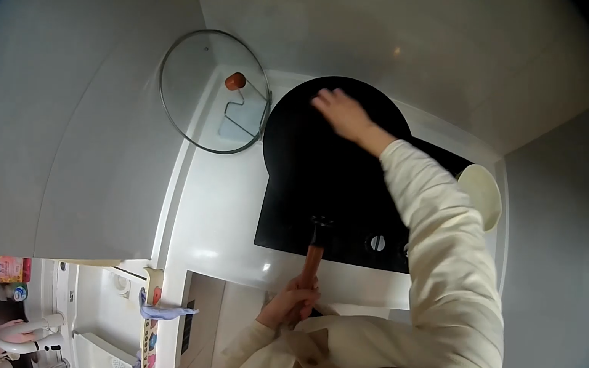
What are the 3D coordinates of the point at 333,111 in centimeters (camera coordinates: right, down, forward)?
(7.4, -13.7, 42.5)

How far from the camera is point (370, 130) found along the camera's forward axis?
40.1cm

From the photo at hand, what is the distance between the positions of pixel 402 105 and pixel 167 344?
953 mm

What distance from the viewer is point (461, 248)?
0.233 m

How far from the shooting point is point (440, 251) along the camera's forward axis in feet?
0.860

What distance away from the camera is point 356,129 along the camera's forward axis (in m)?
0.406

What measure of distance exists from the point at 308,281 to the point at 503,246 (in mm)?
774

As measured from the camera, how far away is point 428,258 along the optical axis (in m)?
0.277

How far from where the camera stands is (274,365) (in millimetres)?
261

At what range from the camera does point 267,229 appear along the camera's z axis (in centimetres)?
55.2

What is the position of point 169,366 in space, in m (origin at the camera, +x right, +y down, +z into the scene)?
(-0.342, 0.488, 0.424)

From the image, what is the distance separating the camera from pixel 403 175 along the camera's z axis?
1.137ft

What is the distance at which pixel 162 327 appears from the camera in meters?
0.467

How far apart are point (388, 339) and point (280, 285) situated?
312 millimetres

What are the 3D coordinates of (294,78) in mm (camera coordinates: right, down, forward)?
(4, -328, 673)
